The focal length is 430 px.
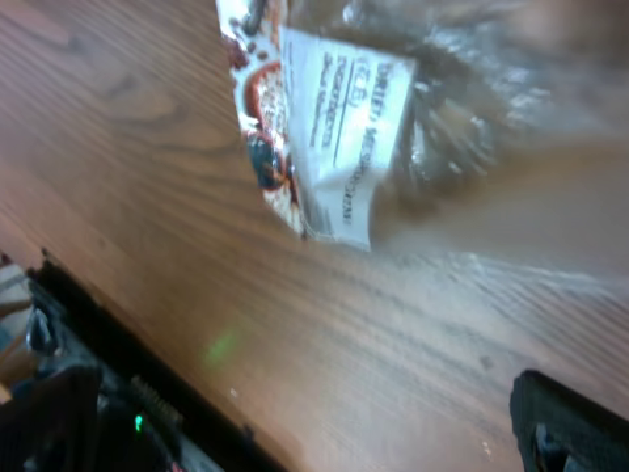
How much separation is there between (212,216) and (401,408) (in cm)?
12.1

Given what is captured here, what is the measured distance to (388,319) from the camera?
167mm

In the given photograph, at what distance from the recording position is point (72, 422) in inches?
3.37

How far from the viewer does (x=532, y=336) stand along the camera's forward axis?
13.5cm

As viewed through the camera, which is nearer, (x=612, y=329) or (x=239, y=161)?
(x=612, y=329)

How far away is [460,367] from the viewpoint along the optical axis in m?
0.158

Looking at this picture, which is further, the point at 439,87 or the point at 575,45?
the point at 439,87

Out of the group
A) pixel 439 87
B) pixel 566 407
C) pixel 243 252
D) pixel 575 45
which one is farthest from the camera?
pixel 243 252

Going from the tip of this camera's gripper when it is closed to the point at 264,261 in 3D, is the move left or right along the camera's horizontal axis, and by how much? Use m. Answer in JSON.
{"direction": "left", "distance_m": 0.023}

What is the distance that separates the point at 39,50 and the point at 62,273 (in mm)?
185

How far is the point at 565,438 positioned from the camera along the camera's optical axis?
0.076 metres

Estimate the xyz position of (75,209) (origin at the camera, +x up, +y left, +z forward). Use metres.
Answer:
(0.018, 0.155, 0.275)

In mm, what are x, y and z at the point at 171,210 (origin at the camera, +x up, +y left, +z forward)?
(13, 73, 216)

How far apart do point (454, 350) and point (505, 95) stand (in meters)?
0.091

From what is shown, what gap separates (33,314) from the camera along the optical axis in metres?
0.331

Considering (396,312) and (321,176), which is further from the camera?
(396,312)

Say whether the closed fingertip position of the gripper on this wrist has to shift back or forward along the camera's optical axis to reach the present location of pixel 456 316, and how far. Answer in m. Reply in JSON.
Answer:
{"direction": "forward", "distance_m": 0.054}

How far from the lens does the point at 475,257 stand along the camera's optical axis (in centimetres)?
13.5

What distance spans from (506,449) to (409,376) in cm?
4.4

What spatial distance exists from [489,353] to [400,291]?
37mm

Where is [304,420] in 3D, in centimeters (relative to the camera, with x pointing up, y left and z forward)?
(-10.2, 0.5, 23.5)

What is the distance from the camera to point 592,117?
0.101 m

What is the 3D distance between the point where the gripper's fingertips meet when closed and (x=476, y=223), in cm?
7.1

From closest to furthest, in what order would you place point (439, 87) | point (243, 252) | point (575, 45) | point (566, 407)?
point (566, 407)
point (575, 45)
point (439, 87)
point (243, 252)

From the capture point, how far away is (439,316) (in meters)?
0.153

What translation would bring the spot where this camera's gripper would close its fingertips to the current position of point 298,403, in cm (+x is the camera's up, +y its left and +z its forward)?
(-5.6, 0.9, 13.6)

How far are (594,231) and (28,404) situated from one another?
13.3 cm
